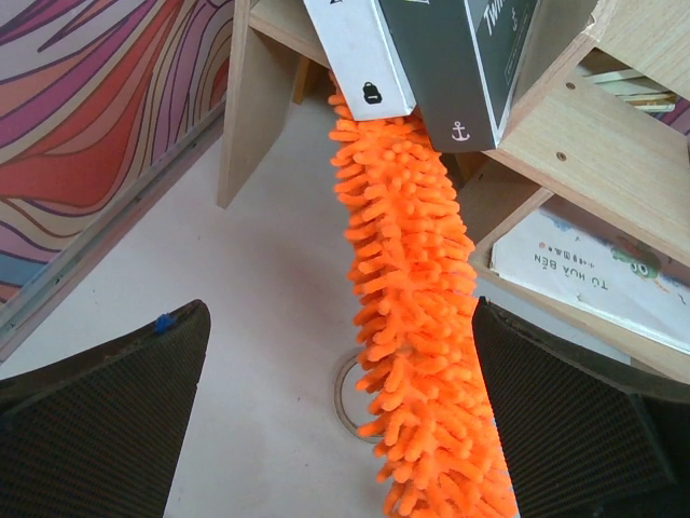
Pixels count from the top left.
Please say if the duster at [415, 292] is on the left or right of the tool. right
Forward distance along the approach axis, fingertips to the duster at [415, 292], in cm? 6.2cm
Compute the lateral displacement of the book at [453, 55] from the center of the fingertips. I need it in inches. right by 2.3in
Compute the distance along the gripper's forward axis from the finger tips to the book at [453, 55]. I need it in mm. 137mm
